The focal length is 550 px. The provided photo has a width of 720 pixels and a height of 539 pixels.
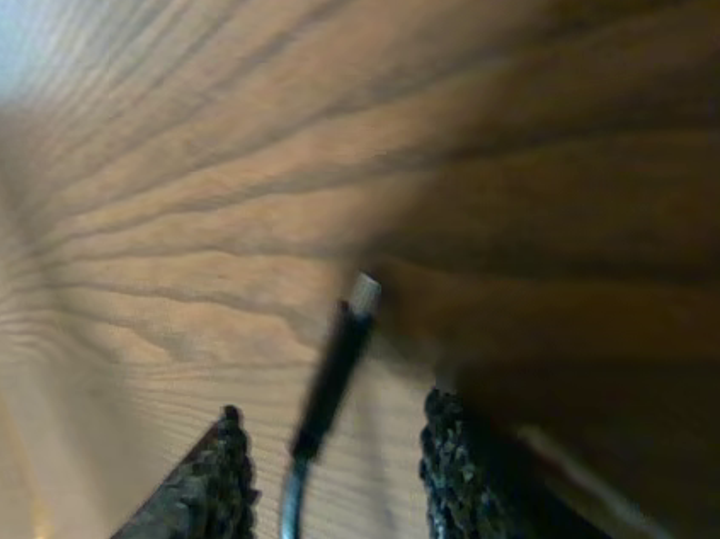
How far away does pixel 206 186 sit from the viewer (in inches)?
5.33

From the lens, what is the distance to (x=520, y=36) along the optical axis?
0.226 ft

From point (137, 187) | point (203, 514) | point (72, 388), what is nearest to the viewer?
point (203, 514)

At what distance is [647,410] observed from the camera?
0.071 m

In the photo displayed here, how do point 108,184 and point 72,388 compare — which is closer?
point 108,184

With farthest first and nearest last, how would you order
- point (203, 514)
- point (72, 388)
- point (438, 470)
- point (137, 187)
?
point (72, 388) > point (137, 187) > point (438, 470) > point (203, 514)

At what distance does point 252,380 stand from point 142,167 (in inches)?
2.85

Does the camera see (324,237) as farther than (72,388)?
No

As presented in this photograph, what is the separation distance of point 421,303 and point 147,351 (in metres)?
0.142

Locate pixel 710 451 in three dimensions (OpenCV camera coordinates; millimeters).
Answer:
(41, 21, 67)

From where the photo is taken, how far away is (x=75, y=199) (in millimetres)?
216

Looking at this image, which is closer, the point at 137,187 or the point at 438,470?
the point at 438,470

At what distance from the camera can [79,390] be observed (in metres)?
0.309

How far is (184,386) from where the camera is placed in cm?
18.3

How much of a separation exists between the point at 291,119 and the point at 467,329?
5.1cm

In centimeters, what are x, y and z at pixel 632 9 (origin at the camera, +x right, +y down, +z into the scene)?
(2.9, -2.8, 6.0)

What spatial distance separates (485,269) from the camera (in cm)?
8.2

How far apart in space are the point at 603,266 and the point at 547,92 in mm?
22

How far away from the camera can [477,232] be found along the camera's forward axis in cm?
8.2

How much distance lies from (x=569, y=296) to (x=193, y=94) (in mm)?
97

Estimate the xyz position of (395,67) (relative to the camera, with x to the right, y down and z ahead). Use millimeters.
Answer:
(5, -31, 84)

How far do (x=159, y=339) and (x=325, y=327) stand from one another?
9.8cm

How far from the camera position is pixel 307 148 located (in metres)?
0.104
